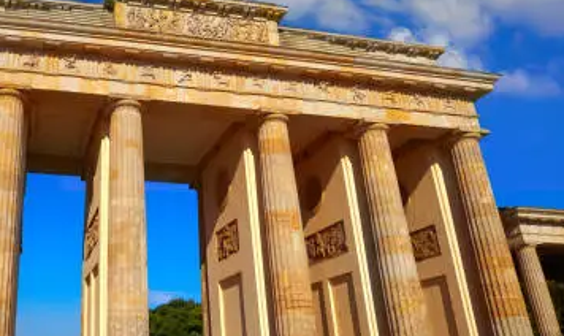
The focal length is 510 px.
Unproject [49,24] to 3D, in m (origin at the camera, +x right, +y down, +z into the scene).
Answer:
(-7.43, -4.59, 15.99)

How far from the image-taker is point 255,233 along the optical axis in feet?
59.2

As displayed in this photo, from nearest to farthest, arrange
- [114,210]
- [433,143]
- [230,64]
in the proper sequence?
[114,210] → [230,64] → [433,143]

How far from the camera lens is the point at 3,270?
43.2 feet

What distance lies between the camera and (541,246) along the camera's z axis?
2419 cm

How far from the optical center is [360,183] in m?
19.9

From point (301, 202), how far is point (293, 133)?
353 centimetres

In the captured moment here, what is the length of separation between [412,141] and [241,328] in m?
10.4

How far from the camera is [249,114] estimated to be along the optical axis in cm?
1838

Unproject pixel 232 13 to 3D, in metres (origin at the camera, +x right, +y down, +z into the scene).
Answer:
(-1.93, -5.88, 19.63)

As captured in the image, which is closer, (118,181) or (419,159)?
(118,181)

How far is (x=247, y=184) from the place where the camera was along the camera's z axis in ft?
61.5

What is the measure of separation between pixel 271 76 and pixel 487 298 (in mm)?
10920

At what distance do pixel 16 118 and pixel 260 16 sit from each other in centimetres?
978

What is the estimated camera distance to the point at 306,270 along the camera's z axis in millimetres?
16385

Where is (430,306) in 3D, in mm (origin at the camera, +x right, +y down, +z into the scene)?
(5778, 5455, 20292)

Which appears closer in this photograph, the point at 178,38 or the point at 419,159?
the point at 178,38

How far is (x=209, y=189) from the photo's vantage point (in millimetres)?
22498

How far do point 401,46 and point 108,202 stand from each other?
14140 millimetres

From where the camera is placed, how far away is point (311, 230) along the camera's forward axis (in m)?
21.5

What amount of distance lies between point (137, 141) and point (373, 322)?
10113 millimetres

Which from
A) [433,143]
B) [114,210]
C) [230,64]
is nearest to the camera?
[114,210]

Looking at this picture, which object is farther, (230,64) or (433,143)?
(433,143)
